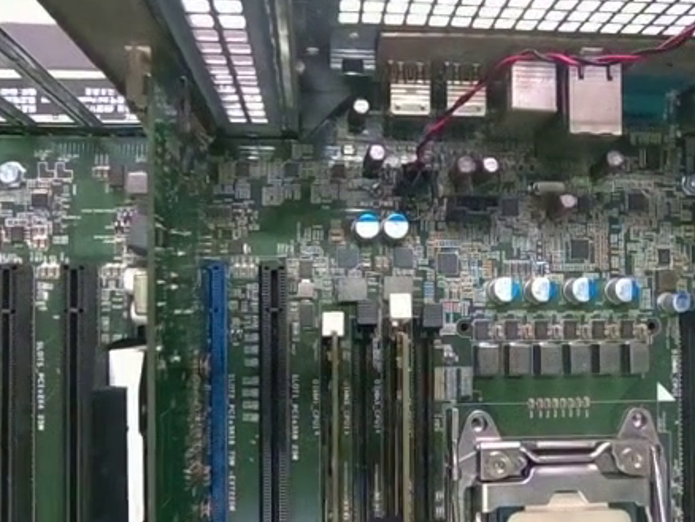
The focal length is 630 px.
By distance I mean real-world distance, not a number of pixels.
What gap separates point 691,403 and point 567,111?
0.108 meters

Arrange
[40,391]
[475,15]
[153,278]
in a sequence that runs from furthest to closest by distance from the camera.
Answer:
[40,391] > [475,15] > [153,278]

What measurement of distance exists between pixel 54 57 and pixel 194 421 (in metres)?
0.097

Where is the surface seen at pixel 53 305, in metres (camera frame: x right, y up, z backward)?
(-0.094, -0.014, -0.203)

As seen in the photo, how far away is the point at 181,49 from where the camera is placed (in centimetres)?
14.5

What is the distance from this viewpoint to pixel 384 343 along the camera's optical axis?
0.203 m

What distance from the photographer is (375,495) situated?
0.200 metres

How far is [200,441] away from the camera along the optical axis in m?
0.175

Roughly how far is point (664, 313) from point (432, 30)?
124 mm

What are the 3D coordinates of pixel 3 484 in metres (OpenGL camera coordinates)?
(-0.105, -0.068, -0.189)

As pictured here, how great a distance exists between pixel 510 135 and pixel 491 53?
0.104 feet

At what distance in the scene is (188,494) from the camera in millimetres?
159

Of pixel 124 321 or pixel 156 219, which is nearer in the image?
pixel 156 219

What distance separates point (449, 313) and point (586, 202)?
0.200 feet

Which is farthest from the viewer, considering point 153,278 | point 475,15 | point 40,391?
point 40,391

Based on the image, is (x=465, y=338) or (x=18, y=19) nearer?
(x=18, y=19)

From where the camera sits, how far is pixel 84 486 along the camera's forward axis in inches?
7.71

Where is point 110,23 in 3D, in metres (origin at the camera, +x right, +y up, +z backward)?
(-0.048, 0.048, -0.131)

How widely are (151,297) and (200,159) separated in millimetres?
60

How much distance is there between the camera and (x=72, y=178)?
0.208 metres

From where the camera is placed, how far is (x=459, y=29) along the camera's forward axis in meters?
0.180

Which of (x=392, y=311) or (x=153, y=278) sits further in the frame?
(x=392, y=311)

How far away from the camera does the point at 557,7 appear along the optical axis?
0.549 feet
